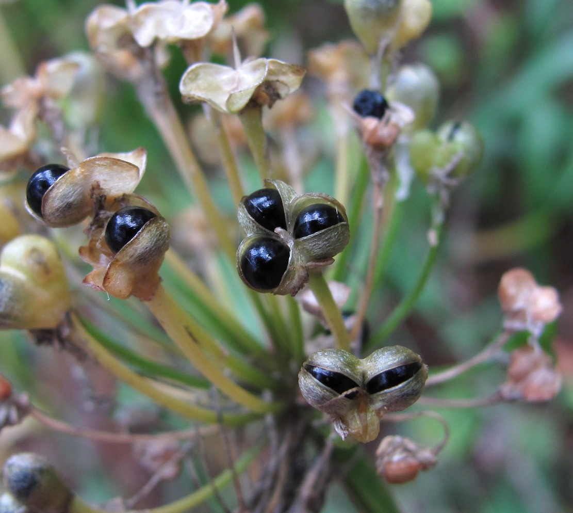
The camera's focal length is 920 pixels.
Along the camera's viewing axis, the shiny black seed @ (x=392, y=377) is 4.1 centimeters out.
